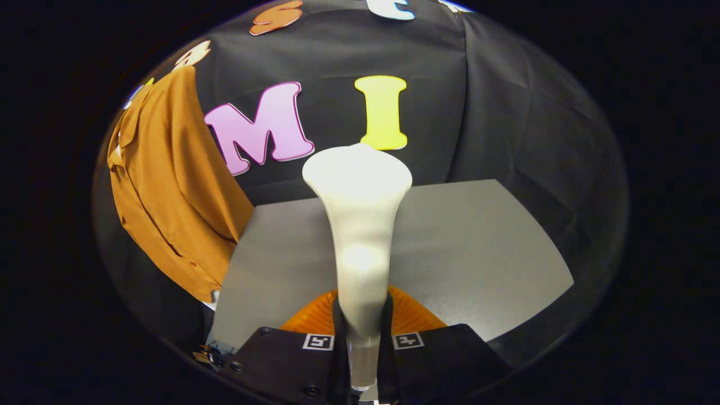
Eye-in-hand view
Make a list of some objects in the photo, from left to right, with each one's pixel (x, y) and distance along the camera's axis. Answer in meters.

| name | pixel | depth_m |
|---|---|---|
| pink letter M | [277, 117] | 0.476 |
| yellow letter I | [381, 93] | 0.476 |

